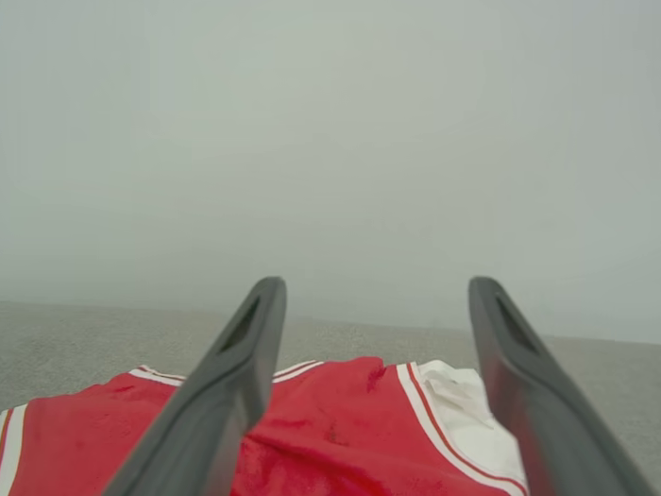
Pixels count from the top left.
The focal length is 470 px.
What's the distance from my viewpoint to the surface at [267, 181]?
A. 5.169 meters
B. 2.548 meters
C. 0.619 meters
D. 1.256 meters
C
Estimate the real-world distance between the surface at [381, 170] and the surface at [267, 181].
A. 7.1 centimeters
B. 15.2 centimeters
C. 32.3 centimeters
B
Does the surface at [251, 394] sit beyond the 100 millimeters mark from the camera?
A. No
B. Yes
A
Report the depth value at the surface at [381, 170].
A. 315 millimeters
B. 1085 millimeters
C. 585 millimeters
C
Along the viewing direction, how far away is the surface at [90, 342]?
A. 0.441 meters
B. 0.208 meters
A
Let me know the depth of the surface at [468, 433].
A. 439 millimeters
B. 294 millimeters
B
